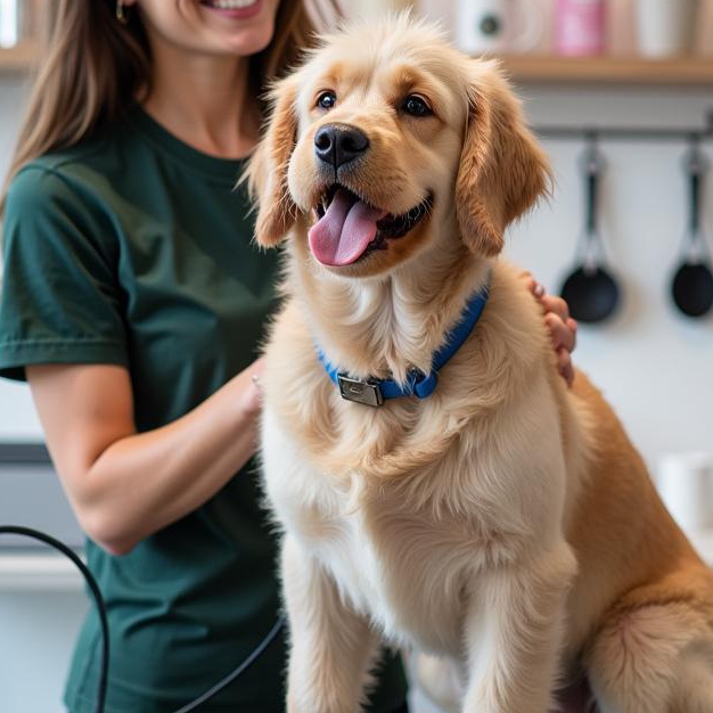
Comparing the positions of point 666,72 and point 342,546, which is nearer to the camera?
point 342,546

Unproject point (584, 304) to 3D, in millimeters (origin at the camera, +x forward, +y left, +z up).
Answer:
(3154, -515, 117)

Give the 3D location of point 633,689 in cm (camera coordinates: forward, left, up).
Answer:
(134, -26, -31)

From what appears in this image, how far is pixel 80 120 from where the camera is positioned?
1682 millimetres

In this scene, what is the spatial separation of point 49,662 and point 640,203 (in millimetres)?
1665

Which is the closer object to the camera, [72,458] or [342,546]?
[342,546]

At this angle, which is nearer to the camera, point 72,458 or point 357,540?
point 357,540

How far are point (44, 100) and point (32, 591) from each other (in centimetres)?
170

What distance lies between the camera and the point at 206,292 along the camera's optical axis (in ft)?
5.36

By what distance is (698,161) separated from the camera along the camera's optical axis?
3.16 m

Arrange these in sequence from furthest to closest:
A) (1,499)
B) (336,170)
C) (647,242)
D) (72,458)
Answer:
(647,242) → (1,499) → (72,458) → (336,170)

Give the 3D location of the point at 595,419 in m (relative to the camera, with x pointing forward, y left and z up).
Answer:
(1.46, -0.25, -0.07)

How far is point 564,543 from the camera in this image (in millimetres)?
1288

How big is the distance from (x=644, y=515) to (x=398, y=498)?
0.35 metres

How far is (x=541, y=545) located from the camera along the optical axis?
1.25 m

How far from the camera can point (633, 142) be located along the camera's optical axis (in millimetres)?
3166

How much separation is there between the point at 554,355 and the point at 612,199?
74.6 inches

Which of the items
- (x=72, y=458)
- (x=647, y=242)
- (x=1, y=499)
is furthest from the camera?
(x=647, y=242)

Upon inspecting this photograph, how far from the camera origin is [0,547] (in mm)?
2789

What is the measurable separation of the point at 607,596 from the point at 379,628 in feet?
0.77

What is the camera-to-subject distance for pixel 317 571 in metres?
1.34

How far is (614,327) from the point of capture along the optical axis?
3196 mm

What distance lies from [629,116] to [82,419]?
193 cm
